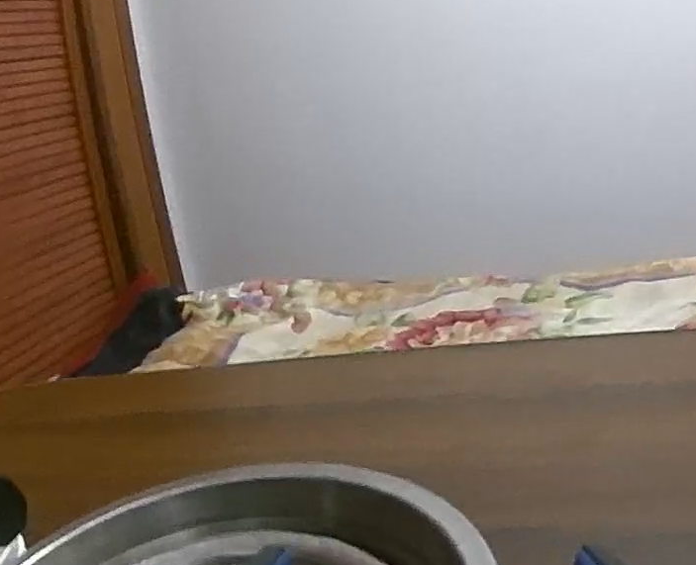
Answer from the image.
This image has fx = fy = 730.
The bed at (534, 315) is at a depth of 4.4ft.
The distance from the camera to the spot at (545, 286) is 4.8ft.
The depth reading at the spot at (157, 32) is 8.1ft.
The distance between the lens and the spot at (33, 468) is 1.5ft.
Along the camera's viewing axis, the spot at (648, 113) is 6.6ft out.
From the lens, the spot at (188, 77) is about 8.1ft away.
